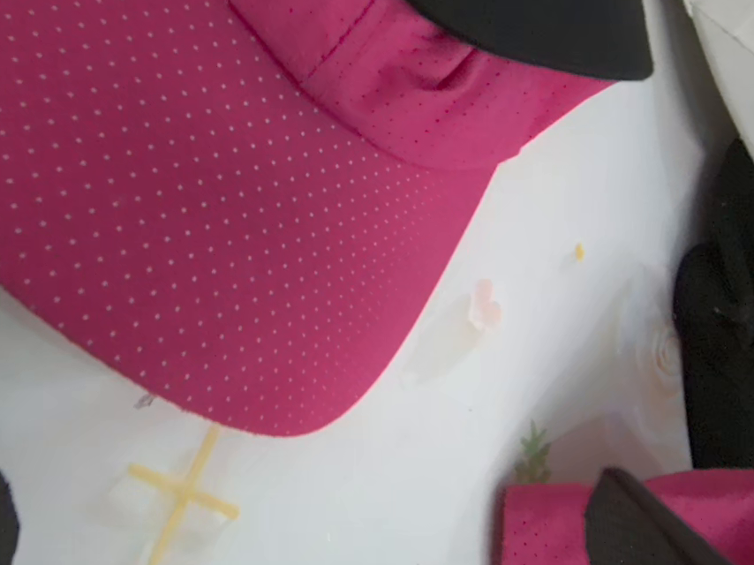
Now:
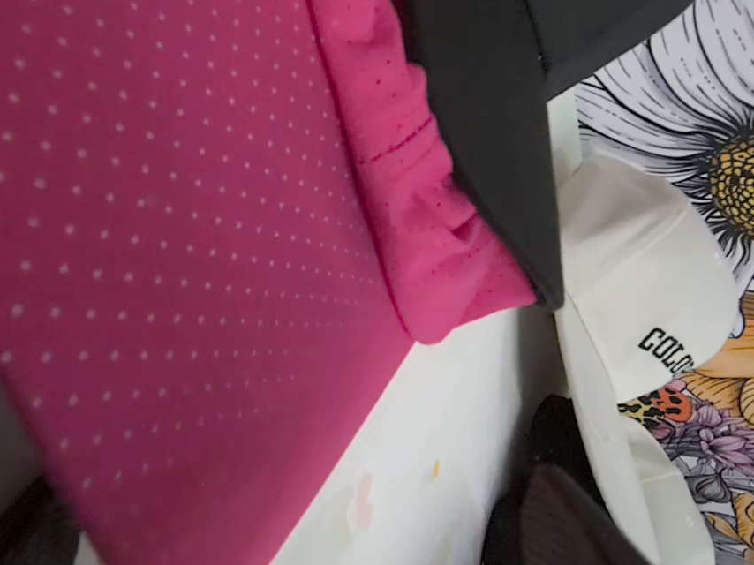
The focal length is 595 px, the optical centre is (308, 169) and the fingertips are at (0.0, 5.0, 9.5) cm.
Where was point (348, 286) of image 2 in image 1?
[342, 172]
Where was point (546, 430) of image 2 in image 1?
[732, 174]
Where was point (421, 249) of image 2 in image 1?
[396, 117]
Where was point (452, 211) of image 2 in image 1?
[438, 63]
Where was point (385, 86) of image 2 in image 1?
[298, 10]
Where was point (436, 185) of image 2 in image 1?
[416, 45]
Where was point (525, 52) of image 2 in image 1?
out of view
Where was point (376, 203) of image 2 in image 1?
[330, 105]
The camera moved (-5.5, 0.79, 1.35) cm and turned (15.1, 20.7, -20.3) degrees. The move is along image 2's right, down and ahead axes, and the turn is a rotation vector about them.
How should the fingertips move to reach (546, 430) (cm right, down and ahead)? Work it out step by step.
In image 1: (732, 174)
Lens distortion: small
Without the rotation = (732, 174) rotated by (-15.1, -20.7, 20.3) degrees = (433, 419)
Disparity in x = 433 - 546 = -113 px
Pixels from centre = 433 - 308 = 125 px
Depth = (focal length * move right - pixels from centre * move ahead) / disparity = (595 * (-5.5) - 125 * 1.35) / (-113) = (-3272.5 - 168.75) / (-113) = -3441.25 / (-113) = 30.5 cm
Right of the camera ≈ 12.2 cm
Down from the camera ≈ 12.5 cm
From the fingertips = (right, down, depth) - fingertips = (12.2, 12.5, 30.5) - (0.0, 5.0, 9.5) = (12.2, 7.5, 21.0) cm
If I closed now, would that point be between the fingertips? no
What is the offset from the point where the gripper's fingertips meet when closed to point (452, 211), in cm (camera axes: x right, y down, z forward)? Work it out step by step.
In image 1: (438, 63)
Lens distortion: small
Without the rotation = (438, 63) rotated by (-15.1, -20.7, 20.3) degrees = (224, 233)
Disparity in x = 224 - 452 = -228 px
Pixels from centre = 224 - 308 = -84 px
Depth = (focal length * move right - pixels from centre * move ahead) / disparity = (595 * (-5.5) - (-84) * 1.35) / (-228) = (-3272.5 - (-113.4)) / (-228) = -3159.1 / (-228) = 13.9 cm
Right of the camera = (x - centre x) * depth / focal length = (452 - 308) * 13.9 / 595 = 3.4 cm
Down from the camera = (y - centre y) * depth / focal length = (211 - 169) * 13.9 / 595 = 1.0 cm
From the fingertips = (right, down, depth) - fingertips = (3.4, 1.0, 13.9) - (0.0, 5.0, 9.5) = (3.4, -4.0, 4.4) cm
If I closed now, would that point be between the fingertips? no
